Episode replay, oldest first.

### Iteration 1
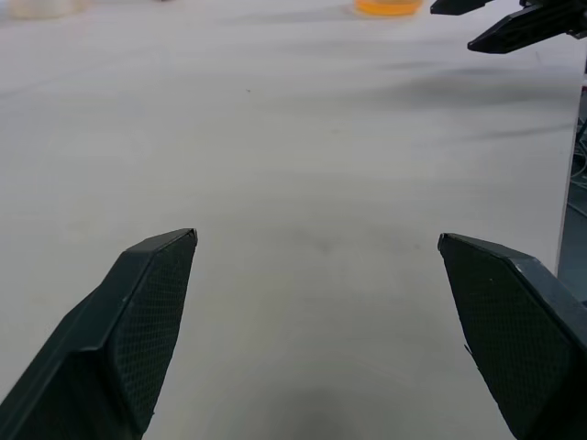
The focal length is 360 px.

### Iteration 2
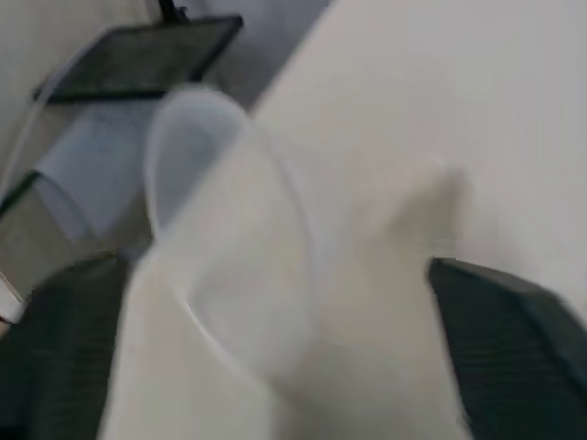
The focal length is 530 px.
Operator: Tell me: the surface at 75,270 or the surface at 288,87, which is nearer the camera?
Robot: the surface at 75,270
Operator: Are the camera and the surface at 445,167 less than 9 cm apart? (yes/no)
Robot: no
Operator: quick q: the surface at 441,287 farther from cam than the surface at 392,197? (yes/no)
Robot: no
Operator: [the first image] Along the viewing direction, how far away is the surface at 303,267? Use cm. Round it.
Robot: 15 cm
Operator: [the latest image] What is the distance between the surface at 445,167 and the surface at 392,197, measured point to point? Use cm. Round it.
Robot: 2 cm
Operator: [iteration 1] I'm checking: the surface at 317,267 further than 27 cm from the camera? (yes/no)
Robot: no
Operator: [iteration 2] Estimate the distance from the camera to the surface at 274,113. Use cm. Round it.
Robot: 19 cm
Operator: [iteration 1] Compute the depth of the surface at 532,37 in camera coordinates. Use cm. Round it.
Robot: 26 cm
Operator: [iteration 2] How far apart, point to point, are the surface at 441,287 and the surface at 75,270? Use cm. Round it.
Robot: 7 cm
